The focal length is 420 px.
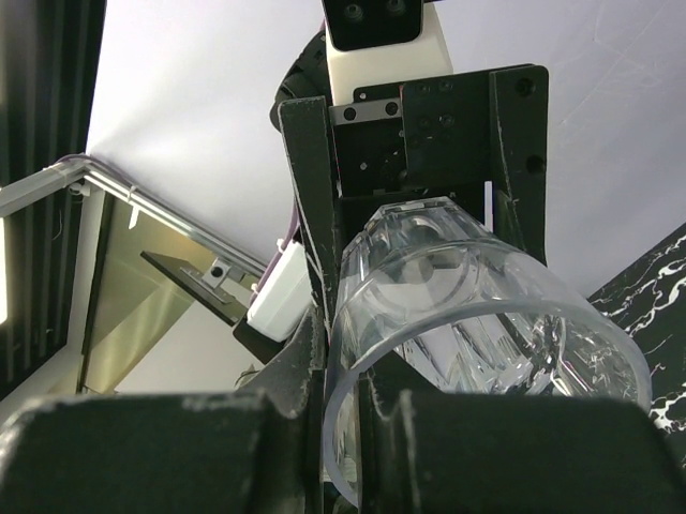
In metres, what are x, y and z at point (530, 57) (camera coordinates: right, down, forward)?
(0.245, -0.275, 0.558)

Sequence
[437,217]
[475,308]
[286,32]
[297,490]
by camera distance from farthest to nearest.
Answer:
[286,32], [437,217], [475,308], [297,490]

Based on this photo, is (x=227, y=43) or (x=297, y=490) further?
(x=227, y=43)

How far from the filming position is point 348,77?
0.206 m

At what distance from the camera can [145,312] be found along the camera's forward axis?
132.44 inches

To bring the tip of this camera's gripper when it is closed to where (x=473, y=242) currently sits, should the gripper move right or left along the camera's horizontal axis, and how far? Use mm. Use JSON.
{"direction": "right", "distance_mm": 38}

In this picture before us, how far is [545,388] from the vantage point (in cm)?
12.4

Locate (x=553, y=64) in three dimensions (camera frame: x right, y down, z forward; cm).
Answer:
(27.6, -26.4, 55.6)

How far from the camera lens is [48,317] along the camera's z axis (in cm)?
307.2

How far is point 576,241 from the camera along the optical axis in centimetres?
67.8

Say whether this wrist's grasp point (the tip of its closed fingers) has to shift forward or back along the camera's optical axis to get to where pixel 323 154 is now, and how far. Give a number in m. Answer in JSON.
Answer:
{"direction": "forward", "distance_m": 0.037}

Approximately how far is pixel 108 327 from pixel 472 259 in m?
4.045

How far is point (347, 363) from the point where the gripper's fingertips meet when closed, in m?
0.055

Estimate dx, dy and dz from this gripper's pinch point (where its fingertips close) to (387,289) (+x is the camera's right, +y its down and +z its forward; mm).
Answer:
(12, -12, -43)

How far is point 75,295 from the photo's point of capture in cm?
316.2

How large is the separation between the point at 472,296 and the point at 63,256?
3.312 m

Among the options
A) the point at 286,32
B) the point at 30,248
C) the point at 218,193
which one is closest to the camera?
the point at 286,32

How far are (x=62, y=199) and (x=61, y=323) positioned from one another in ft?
3.923

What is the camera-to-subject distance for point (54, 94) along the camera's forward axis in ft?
6.653

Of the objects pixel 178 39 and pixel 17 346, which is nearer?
pixel 178 39

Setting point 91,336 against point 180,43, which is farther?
point 91,336

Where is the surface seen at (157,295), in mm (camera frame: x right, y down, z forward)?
(-1476, 259, 3241)

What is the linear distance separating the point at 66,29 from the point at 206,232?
175.5 centimetres

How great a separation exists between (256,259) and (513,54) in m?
0.584

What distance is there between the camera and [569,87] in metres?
0.564

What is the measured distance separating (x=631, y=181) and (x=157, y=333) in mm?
3548

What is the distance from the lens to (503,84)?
18.1 cm
